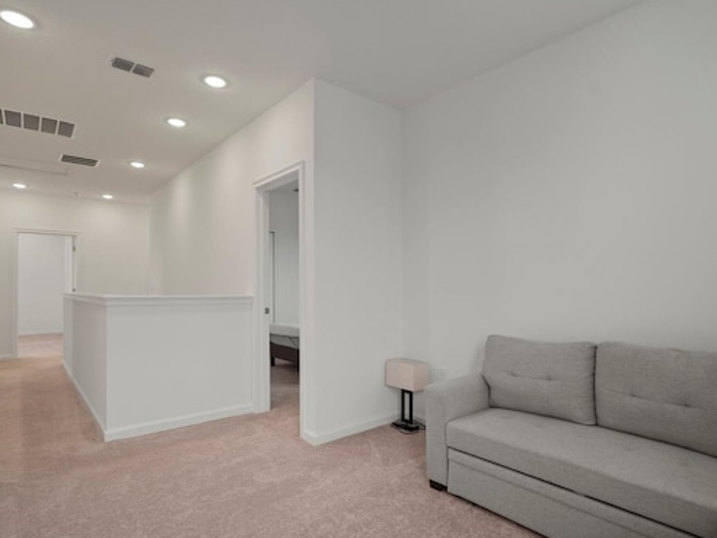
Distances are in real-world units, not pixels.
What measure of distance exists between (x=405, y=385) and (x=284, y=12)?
9.00 feet

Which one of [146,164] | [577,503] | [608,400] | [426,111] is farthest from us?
[146,164]

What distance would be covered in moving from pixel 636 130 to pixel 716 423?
1.62 meters

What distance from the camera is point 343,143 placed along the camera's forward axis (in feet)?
11.6

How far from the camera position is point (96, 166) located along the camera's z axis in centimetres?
607

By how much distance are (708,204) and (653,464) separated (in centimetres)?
135

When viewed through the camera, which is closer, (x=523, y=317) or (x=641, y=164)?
(x=641, y=164)

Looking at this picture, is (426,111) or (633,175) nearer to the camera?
(633,175)

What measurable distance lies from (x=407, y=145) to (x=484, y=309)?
66.3 inches

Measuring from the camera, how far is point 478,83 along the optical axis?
3.31 meters

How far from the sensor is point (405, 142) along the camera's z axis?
3.90 m

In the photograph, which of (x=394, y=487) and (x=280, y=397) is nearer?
(x=394, y=487)

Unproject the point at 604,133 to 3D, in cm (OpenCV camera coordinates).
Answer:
(152, -83, 256)

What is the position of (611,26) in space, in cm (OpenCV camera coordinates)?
(154, -147, 254)

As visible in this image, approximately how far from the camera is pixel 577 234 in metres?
2.65

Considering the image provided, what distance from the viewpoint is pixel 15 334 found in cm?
741

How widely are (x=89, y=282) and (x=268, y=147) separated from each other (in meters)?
5.97

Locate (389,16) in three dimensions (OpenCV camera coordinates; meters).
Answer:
(0.20, -1.54, 2.65)

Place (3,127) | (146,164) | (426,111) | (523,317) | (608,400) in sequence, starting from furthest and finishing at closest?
1. (146,164)
2. (3,127)
3. (426,111)
4. (523,317)
5. (608,400)

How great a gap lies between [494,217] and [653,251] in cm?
108

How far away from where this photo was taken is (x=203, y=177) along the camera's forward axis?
5.48 m

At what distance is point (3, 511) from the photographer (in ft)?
7.74

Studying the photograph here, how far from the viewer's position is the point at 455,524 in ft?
6.89
